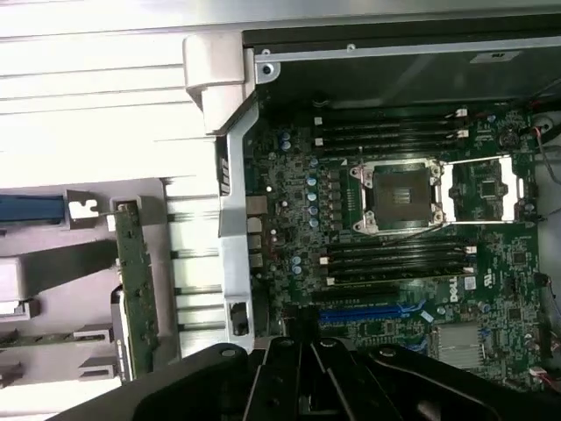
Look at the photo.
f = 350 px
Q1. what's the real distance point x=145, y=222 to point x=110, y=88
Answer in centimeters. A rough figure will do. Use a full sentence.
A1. The segment joining point x=145, y=222 and point x=110, y=88 has a length of 16 cm.

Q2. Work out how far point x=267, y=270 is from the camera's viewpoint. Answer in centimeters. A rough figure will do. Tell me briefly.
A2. The distance from the camera to point x=267, y=270 is 35 cm.

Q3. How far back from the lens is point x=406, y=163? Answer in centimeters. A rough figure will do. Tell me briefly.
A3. Looking through the camera, point x=406, y=163 is about 35 cm away.

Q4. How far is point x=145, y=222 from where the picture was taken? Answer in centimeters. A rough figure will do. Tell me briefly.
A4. The scene depth at point x=145, y=222 is 33 cm.

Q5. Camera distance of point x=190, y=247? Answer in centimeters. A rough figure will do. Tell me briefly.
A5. The depth of point x=190, y=247 is 37 cm.

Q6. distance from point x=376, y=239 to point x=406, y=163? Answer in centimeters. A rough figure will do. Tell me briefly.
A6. From point x=376, y=239 to point x=406, y=163 it is 8 cm.

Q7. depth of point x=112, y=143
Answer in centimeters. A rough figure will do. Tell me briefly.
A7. From the lens, point x=112, y=143 is about 37 cm away.

